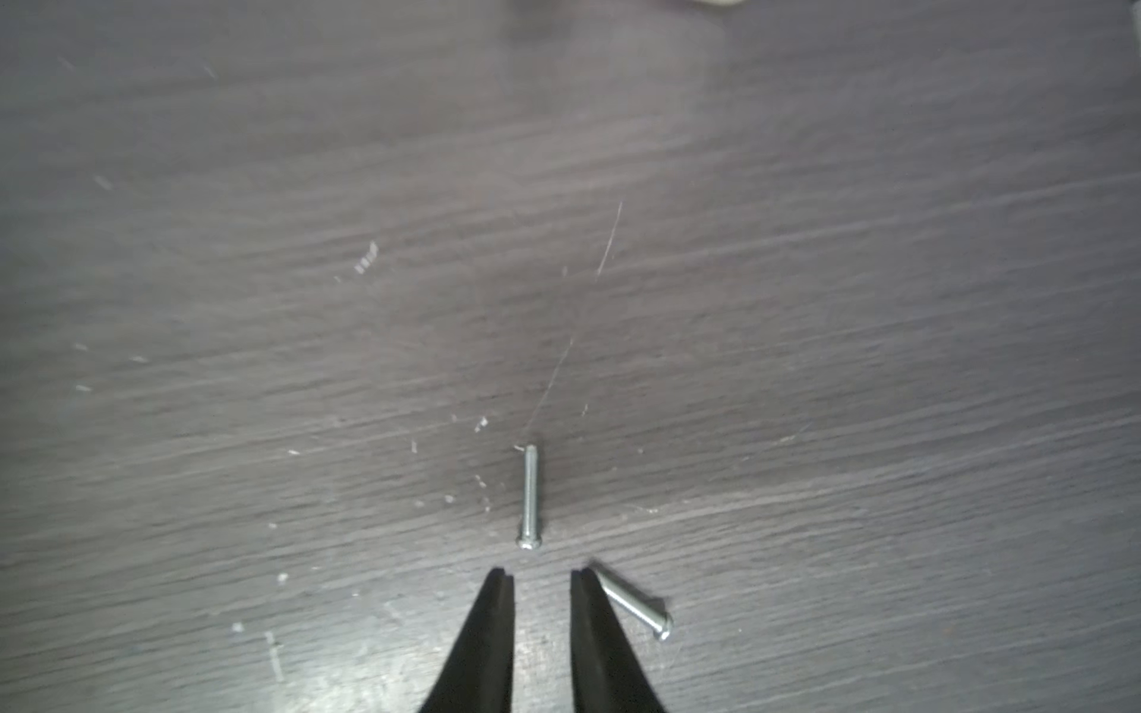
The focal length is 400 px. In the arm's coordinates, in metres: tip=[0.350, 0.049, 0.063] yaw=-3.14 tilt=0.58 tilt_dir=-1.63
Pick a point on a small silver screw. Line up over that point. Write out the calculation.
Small silver screw: pixel (529, 540)
Going straight down, the gripper lands at: (553, 524)
Offset right in the image: about -0.008 m
Offset up in the image: about -0.005 m
Image right, in the arm's axes = (cos(yaw), sin(yaw)) = (cos(-3.14), sin(-3.14)) = (-1.000, -0.002)
Image up, in the arm's axes = (-sin(yaw), cos(yaw)) = (0.002, -1.000)
Move = offset right * image right + offset up * image up = -0.008 * (-1.000, -0.002) + (-0.005) * (0.002, -1.000) = (0.008, 0.005) m
New position = tip + move = (0.350, 0.049) + (0.008, 0.005) = (0.358, 0.054) m
Distance to move = sqrt(0.008^2 + 0.005^2) = 0.009 m
Already lined up (within 0.02 m)? 0.009 < 0.02, so yes
